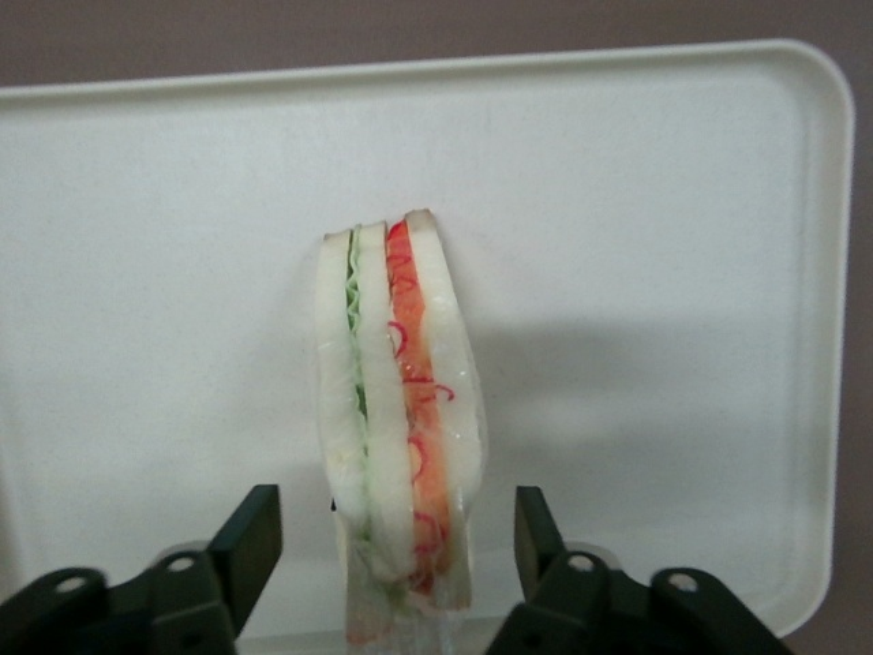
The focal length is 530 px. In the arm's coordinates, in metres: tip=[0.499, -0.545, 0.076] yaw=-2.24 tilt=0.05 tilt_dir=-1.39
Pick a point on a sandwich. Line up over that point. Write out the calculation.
Sandwich: at (397, 437)
Where the gripper would land: (401, 504)
Error right in the image: about 0.000 m
Error up in the image: about 0.023 m
Image right, in the arm's axes = (cos(yaw), sin(yaw)) = (cos(-2.24), sin(-2.24)) = (-0.620, -0.784)
Image up, in the arm's axes = (-sin(yaw), cos(yaw)) = (0.784, -0.620)
Move = error right * image right + error up * image up = 0.000 * (-0.620, -0.784) + 0.023 * (0.784, -0.620) = (0.018, -0.014) m
New position = tip + move = (0.499, -0.545) + (0.018, -0.014) = (0.517, -0.559) m
Distance to move = sqrt(0.018^2 + (-0.014)^2) = 0.023 m
Lined up before moving (within 0.02 m)? 0.023 >= 0.02, so no
